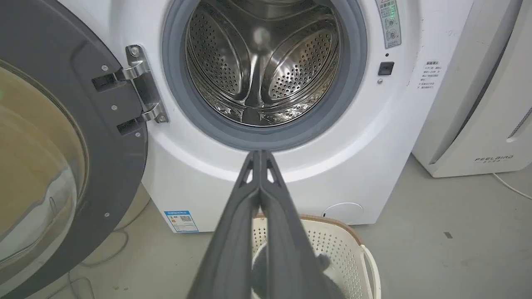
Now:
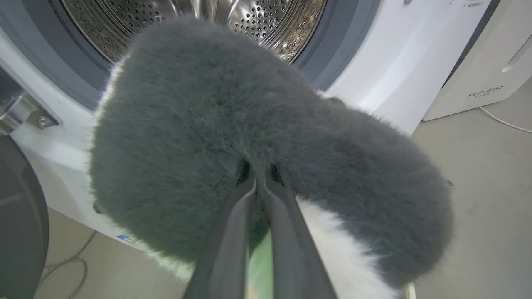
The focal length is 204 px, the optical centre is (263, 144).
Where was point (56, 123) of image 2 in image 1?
[167, 121]
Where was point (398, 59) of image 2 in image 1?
[378, 116]
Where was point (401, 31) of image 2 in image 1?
[377, 99]
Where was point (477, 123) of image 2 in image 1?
[487, 188]
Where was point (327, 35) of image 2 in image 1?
[331, 96]
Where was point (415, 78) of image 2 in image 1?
[390, 130]
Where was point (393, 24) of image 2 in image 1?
[371, 94]
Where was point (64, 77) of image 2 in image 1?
[182, 98]
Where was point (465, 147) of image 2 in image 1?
[470, 207]
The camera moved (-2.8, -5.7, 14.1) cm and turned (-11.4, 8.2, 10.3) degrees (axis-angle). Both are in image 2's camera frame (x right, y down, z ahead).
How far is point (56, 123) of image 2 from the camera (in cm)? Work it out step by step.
In image 1: (167, 121)
Lens distortion: too large to triangulate
Depth by eye ≈ 21.6 cm
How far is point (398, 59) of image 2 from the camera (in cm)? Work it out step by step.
In image 1: (378, 116)
Lens distortion: small
Corrected for the turn = (378, 116) rotated by (11.4, -8.2, -10.3) degrees = (337, 59)
Disparity in x = 337 - 398 = -61 px
Pixels from centre = 337 - 263 = 74 px
Depth = (focal length × move right - pixels from centre × move ahead) / disparity = (204 × (-2.8) - 74 × 14.1) / (-61) = (-571.2 - 1043.4) / (-61) = -1614.6 / (-61) = 26.5 cm
